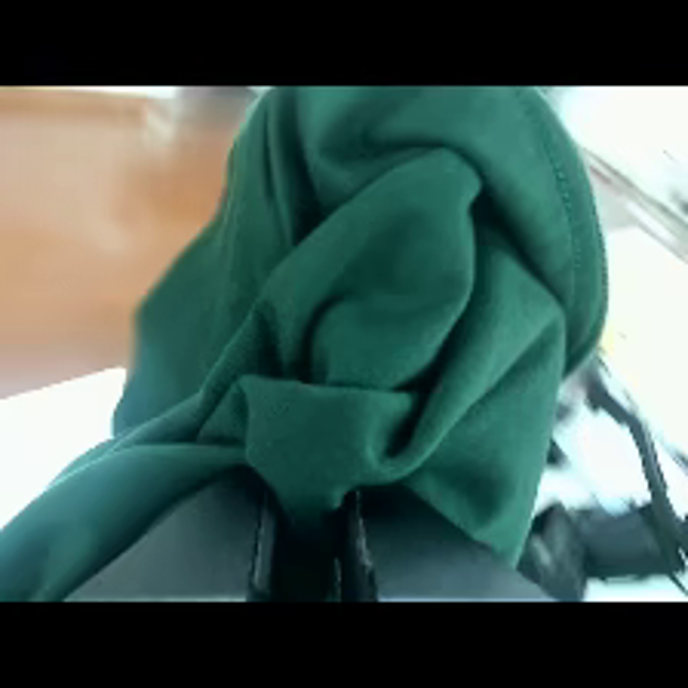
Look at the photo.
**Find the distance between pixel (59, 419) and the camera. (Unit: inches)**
About 31.5 inches.

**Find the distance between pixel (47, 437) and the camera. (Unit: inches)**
About 30.5 inches.

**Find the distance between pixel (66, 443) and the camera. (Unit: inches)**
About 30.8 inches.

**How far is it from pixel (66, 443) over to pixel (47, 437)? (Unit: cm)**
2.0 centimetres

